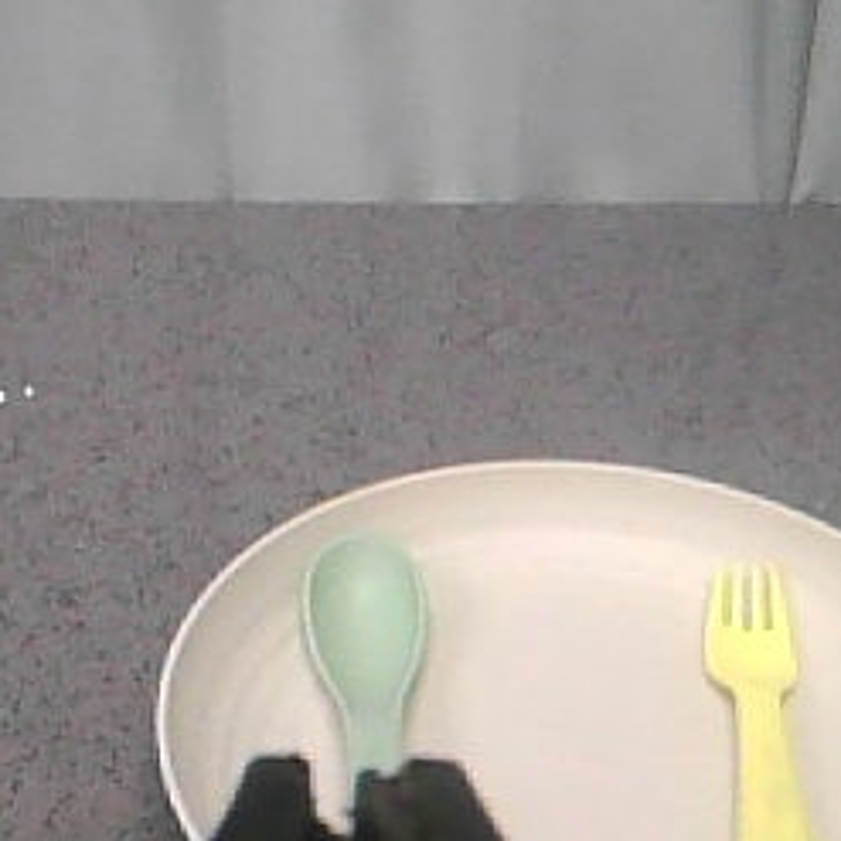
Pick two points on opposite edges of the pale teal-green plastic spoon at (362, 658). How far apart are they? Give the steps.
Actual size ≈ 3.1 cm
Endpoints: (311, 658), (420, 658)
Apparent size = 420 - 311 = 109 px
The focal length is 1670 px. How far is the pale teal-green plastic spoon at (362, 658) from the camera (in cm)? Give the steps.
Depth = focal length × actual size / apparent size = 1670 × 3.1 / 109 = 47.5 cm
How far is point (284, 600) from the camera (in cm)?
48.1
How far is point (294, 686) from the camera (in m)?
0.468
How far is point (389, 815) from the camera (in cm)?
11.0
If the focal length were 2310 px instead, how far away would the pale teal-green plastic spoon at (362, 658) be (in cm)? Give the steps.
Depth = focal length × actual size / apparent size = 2310 × 3.1 / 109 = 65.7 cm
